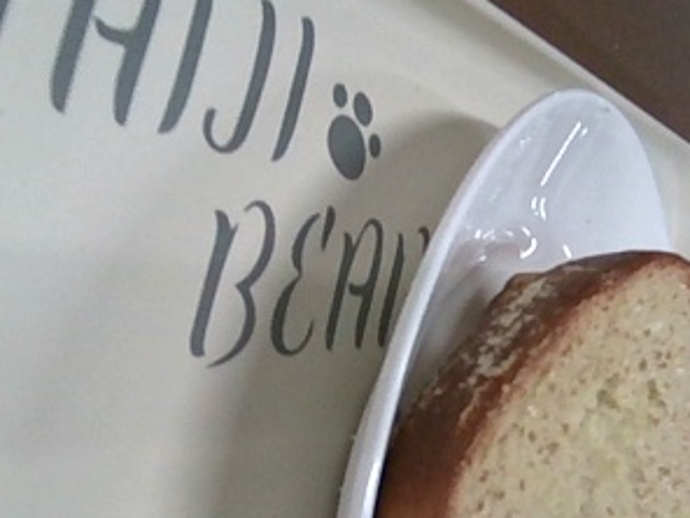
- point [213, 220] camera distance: 0.170 meters
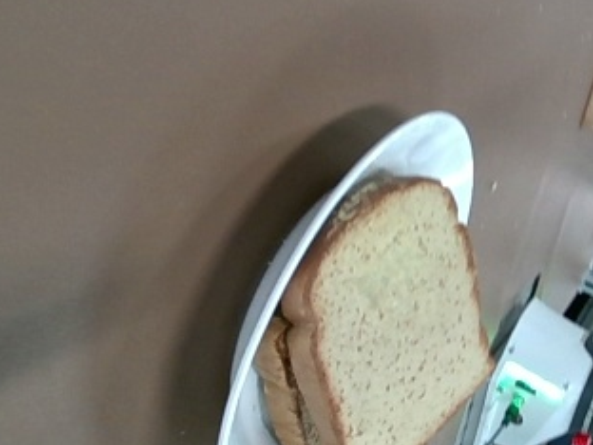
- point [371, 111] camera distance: 0.360 meters
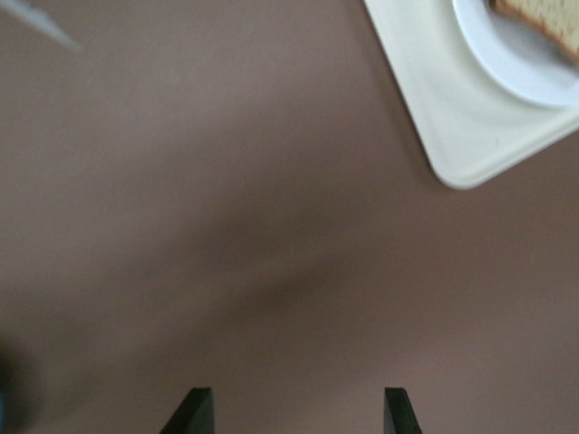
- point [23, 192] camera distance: 0.355 meters
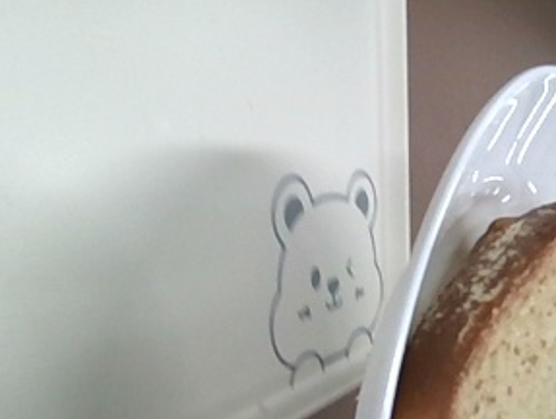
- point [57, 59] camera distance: 0.259 meters
